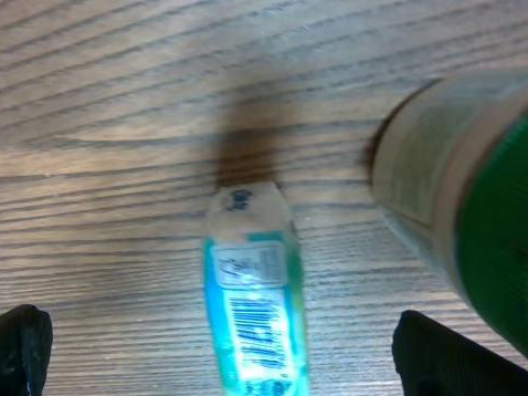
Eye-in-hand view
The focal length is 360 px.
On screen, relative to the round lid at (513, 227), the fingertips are lower.
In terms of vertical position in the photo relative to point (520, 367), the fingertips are further up.
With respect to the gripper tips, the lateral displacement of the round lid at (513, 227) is 5 cm right.
